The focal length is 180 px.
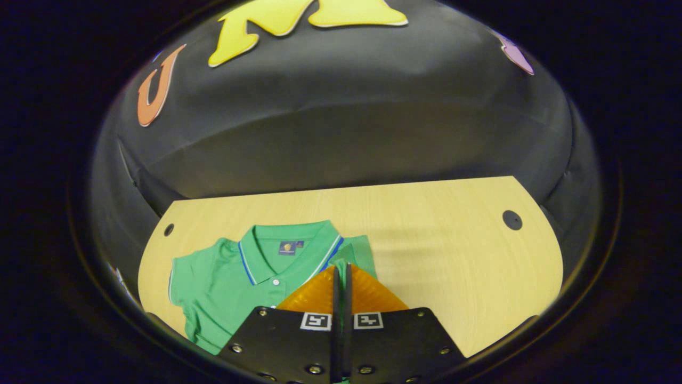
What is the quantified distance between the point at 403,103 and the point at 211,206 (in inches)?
18.78

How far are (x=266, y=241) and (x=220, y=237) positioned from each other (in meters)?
0.116

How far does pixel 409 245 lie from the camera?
0.737ft

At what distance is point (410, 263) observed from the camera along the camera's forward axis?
20.2 centimetres

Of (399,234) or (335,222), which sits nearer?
(399,234)

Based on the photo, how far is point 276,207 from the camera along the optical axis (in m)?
0.316

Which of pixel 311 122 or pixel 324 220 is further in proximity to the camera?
pixel 324 220

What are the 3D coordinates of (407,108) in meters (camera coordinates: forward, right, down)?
(0.210, 0.097, -0.149)

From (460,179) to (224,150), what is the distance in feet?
1.631

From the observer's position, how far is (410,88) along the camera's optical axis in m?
0.184

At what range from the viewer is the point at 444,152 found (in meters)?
0.275

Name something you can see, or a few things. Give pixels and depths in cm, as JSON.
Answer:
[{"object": "green polo shirt", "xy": [229, 277], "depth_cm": 19.6}]

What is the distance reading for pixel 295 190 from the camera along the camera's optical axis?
0.349 m

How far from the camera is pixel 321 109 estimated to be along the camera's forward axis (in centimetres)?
21.5

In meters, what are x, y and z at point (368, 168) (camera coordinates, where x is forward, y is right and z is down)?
(0.307, 0.048, -0.057)

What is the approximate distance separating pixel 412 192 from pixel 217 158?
395 mm

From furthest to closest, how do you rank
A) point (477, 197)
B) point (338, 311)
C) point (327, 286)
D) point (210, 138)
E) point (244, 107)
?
point (477, 197), point (210, 138), point (244, 107), point (327, 286), point (338, 311)

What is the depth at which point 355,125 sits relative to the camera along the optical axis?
0.237 metres
